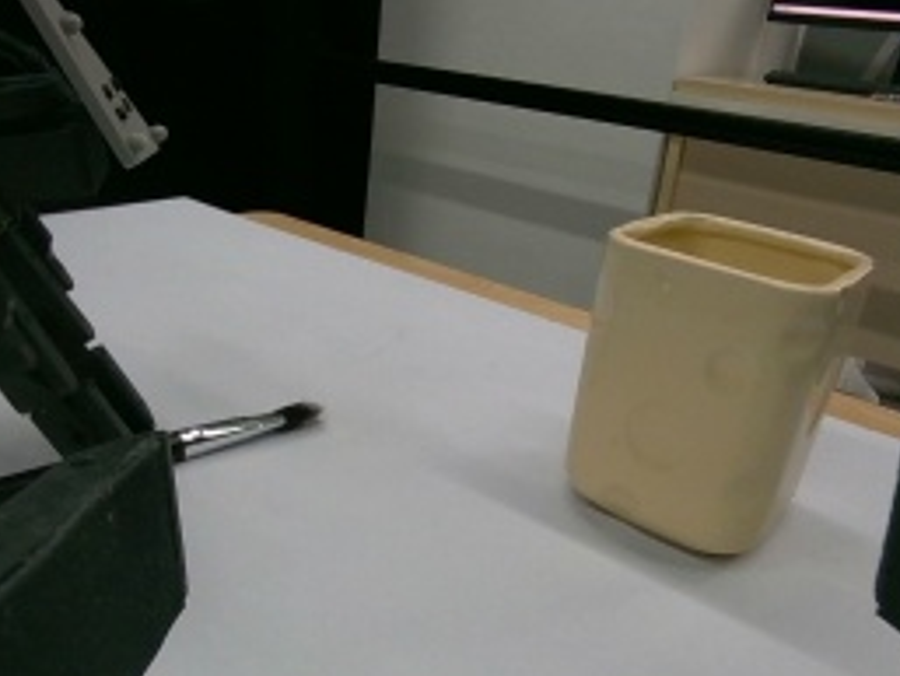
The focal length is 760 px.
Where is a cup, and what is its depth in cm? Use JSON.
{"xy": [726, 295], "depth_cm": 24.1}
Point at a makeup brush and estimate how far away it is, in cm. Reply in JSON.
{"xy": [208, 439], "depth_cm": 31.6}
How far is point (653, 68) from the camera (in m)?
1.376
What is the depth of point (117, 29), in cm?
128.2
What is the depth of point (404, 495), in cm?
30.2
